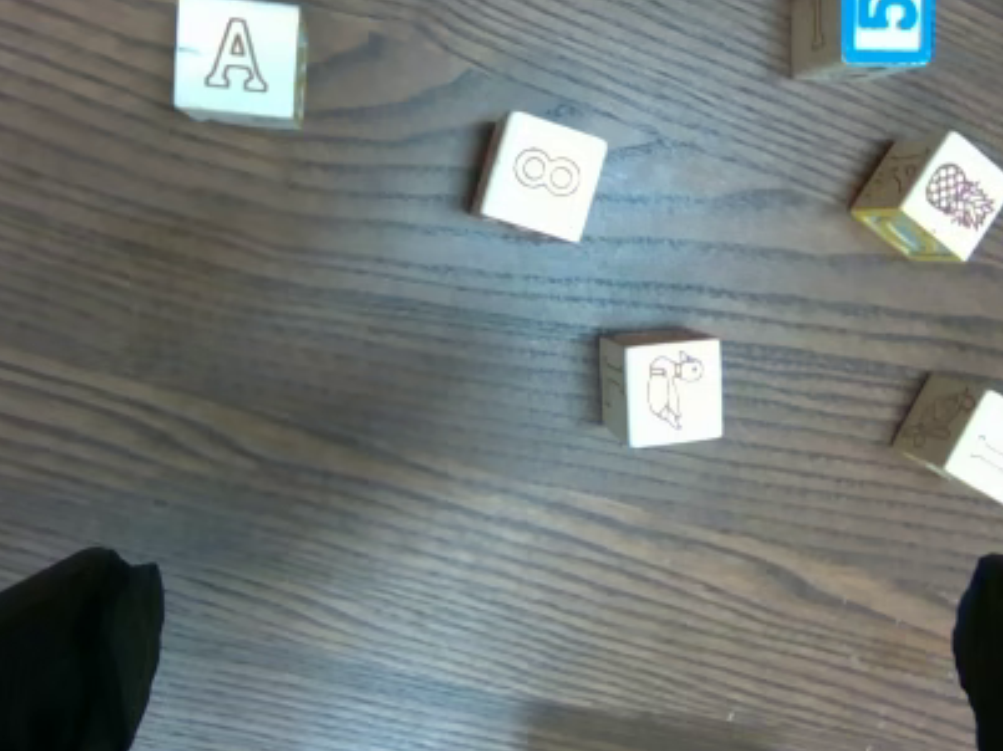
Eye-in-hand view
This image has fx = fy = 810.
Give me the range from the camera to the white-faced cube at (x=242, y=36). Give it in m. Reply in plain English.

That's 0.208m.

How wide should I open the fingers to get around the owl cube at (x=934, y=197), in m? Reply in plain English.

0.039m

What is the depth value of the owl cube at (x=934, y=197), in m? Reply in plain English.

Close to 0.250m.

